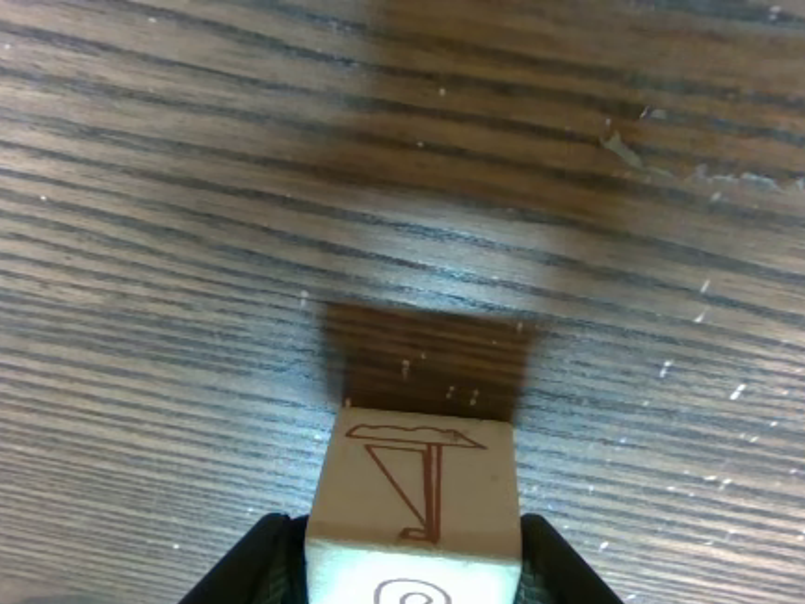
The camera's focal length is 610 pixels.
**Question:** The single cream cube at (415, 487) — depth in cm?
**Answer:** 9.1 centimetres or so.

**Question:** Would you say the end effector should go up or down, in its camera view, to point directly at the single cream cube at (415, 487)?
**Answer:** Head up to aim at the single cream cube at (415, 487).

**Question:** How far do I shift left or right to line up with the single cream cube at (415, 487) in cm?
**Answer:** About 0.5 centimetres to the right, I think.

